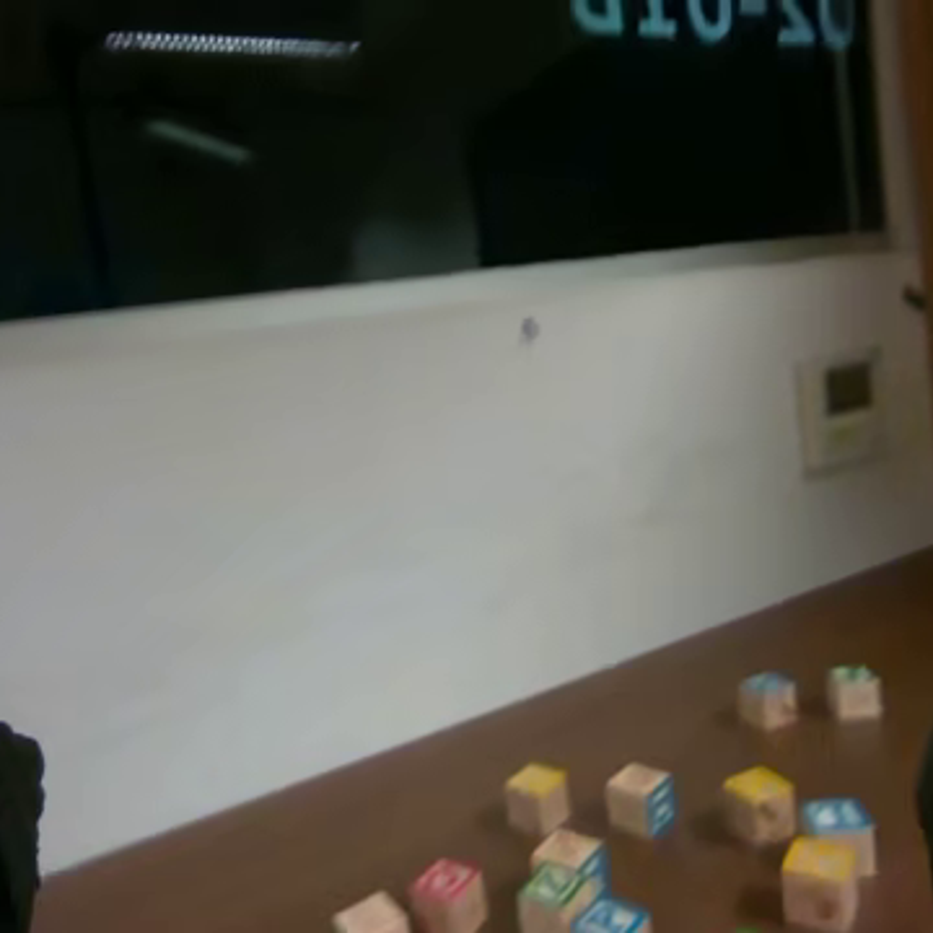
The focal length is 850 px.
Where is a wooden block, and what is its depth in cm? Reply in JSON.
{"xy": [817, 877], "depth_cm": 43.8}
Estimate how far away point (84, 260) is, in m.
0.609
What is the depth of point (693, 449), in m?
0.855
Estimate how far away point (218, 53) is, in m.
0.647
